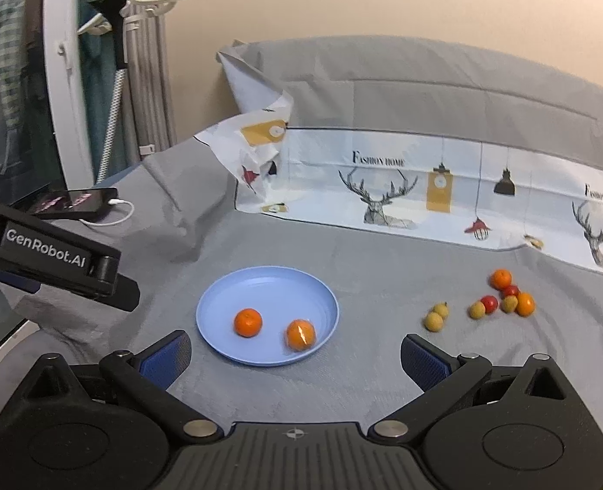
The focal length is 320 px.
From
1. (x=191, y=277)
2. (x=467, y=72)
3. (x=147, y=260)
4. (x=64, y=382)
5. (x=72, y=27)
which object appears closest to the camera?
(x=64, y=382)

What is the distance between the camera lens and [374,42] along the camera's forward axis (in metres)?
0.659

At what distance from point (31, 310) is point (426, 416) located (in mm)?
417

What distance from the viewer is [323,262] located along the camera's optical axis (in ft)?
1.898

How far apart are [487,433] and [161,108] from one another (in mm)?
1228

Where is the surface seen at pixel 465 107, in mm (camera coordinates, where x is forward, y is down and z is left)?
(632, -321, -378)

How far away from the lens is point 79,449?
0.040 metres

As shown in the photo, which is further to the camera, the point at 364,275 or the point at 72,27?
the point at 72,27

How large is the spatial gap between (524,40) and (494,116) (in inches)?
11.96

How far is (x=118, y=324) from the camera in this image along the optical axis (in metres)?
0.371

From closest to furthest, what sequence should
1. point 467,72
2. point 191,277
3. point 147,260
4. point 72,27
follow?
point 147,260
point 191,277
point 467,72
point 72,27

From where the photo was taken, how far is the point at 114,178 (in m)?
0.518

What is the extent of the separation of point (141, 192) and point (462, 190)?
68.0cm

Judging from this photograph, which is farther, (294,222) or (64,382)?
(294,222)

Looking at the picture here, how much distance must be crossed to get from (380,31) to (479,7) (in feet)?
0.990

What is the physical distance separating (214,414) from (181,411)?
1.012ft

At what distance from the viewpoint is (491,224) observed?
2.176 ft

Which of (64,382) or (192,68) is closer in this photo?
(64,382)

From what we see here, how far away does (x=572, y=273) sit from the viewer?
1.628 feet

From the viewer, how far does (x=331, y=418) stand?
1.038 feet

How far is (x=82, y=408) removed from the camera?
0.053m

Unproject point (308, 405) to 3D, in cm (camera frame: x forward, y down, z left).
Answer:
(33.1, 17.9, -0.8)

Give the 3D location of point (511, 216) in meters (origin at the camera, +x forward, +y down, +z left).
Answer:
(0.666, -0.074, -0.509)
